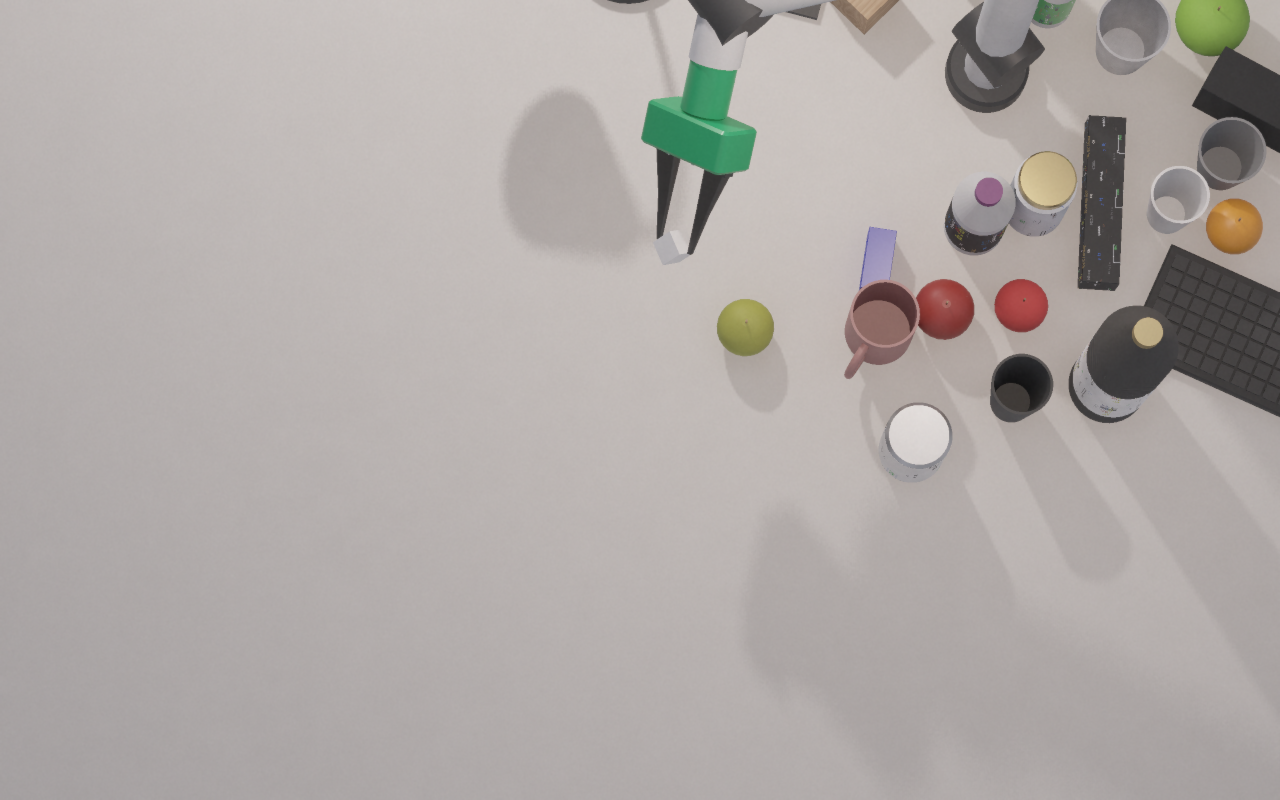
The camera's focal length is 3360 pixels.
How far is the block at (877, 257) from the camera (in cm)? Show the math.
True size ≈ 5.9 cm
Edge pixels: (874, 280), (882, 229)
Apparent size = sqrt((882 - 874)^2 + (280 - 229)^2) = 52 px
Depth = focal length * true size / apparent size = 3360 * 5.9 / 52 = 381.2 cm
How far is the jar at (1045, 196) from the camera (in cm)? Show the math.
True size ≈ 6.8 cm
Edge pixels: (1013, 180), (1068, 207)
Apparent size = sqrt((1068 - 1013)^2 + (207 - 180)^2) = 61 px
Depth = focal length * true size / apparent size = 3360 * 6.8 / 61 = 374.6 cm
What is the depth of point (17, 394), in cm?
379.0
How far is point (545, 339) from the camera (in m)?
3.802
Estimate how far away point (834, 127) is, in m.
3.845
